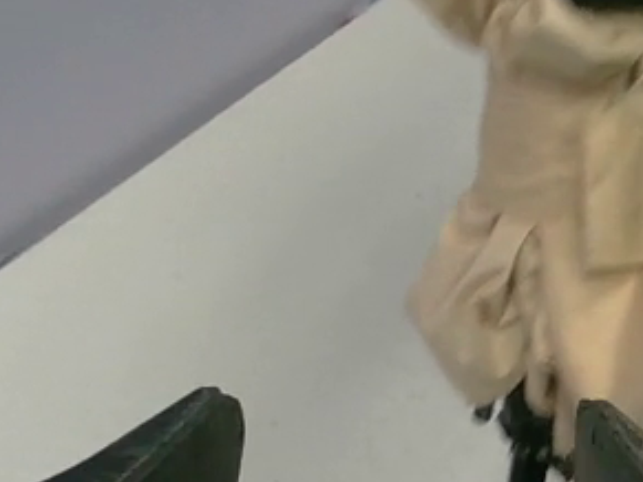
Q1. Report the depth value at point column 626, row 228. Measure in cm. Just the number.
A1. 18.6

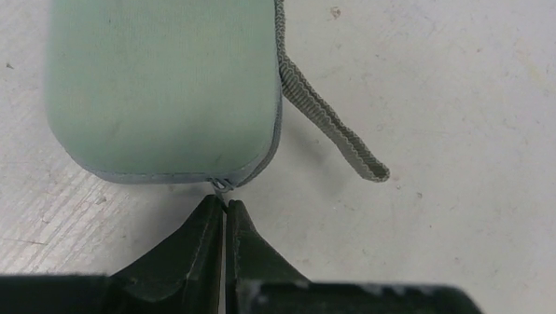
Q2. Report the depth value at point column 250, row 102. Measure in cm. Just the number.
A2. 11.0

